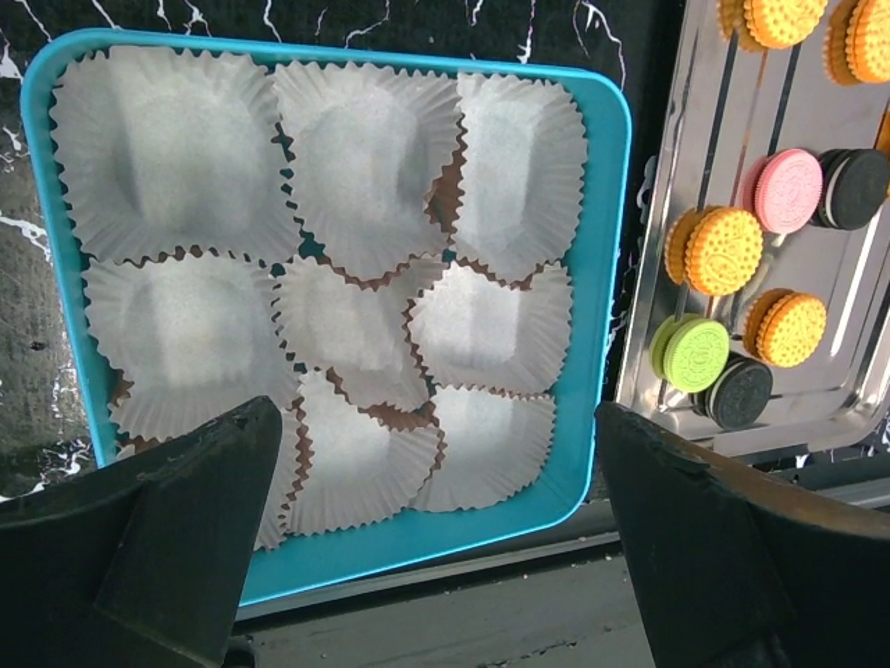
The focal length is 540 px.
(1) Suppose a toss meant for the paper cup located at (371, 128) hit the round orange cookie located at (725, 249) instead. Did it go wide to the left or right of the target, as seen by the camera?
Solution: Right.
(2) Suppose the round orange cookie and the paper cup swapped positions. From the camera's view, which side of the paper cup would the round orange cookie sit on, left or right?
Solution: Left.
